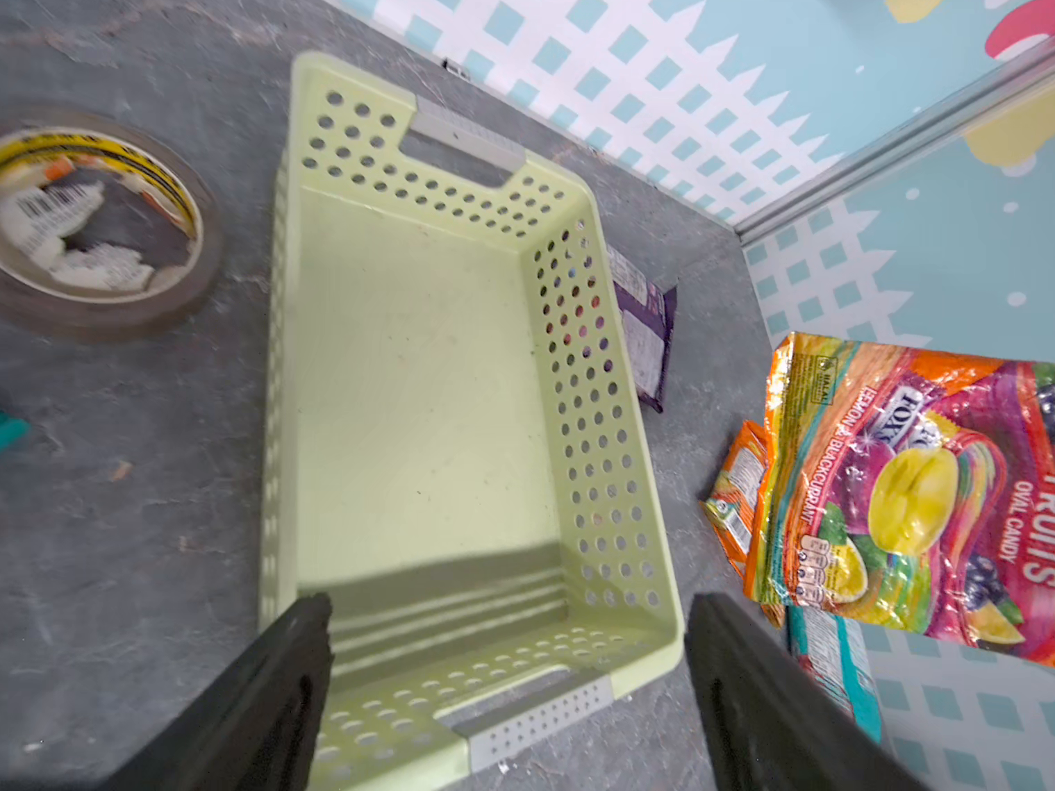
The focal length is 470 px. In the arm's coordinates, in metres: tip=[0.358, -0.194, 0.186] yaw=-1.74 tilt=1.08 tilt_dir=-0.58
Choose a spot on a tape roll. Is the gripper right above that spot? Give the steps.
Tape roll: pixel (75, 226)
Going straight down, the gripper lands at: (284, 619)
Error right in the picture ≈ -0.122 m
Error up in the picture ≈ 0.143 m
Picture right, in the arm's axes = (cos(yaw), sin(yaw)) = (cos(-1.74), sin(-1.74)) = (-0.168, -0.986)
Picture up, in the arm's axes = (-sin(yaw), cos(yaw)) = (0.986, -0.168)
Move = error right × picture right + error up × picture up = -0.122 × (-0.168, -0.986) + 0.143 × (0.986, -0.168) = (0.161, 0.096) m
Target = tip + move = (0.358, -0.194) + (0.161, 0.096) = (0.519, -0.098) m
Distance to move = √(0.161² + 0.096²) = 0.187 m
Lined up (within 0.02 m)? 0.187 ≥ 0.02, so no
